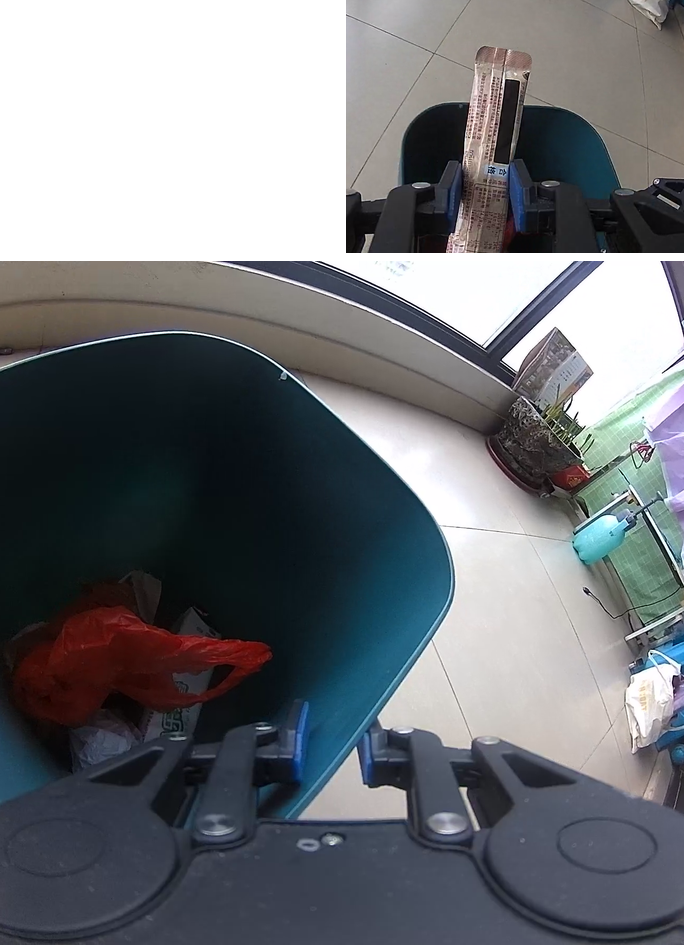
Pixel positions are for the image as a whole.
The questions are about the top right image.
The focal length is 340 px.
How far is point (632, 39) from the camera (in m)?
1.033
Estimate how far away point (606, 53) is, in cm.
92.3
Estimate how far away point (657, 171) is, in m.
0.681
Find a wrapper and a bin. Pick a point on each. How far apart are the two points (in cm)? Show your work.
Wrapper: at (495, 121), depth: about 14.5 cm
Bin: at (561, 144), depth: about 37.5 cm
Offset across the image: about 9.5 cm
Depth offset = 37.5 - 14.5 = 23.0 cm
Total distance = sqrt(offset across the image^2 + depth offset^2) = sqrt(9.5^2 + 23.0^2) = 24.9 cm
